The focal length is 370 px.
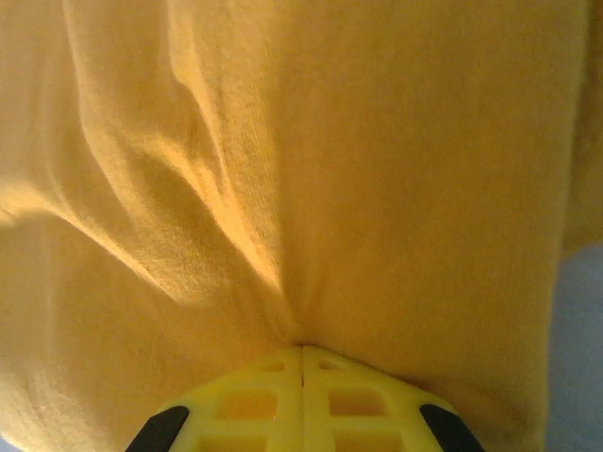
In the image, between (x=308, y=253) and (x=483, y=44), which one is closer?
(x=483, y=44)

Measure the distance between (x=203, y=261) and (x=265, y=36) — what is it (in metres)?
0.055

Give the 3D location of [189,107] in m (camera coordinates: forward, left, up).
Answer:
(0.092, 0.027, 0.030)

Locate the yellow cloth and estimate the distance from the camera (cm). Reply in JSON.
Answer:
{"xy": [301, 282], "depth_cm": 8.8}

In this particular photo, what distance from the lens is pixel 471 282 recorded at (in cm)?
7.1

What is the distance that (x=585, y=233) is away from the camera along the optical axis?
6.2 centimetres

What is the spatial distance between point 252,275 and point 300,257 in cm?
1.4

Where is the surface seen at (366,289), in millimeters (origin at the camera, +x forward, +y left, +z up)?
(80, -15, -13)

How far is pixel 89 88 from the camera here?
101 millimetres

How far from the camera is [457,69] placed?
2.69 inches

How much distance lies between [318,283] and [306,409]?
0.098ft

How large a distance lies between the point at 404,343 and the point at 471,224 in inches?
1.08

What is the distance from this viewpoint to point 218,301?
0.315 ft

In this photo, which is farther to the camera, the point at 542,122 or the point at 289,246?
the point at 289,246

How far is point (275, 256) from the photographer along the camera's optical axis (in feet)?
0.290

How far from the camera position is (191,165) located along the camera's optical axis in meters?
0.094

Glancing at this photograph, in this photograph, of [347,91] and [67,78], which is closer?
[347,91]

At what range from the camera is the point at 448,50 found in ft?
0.224
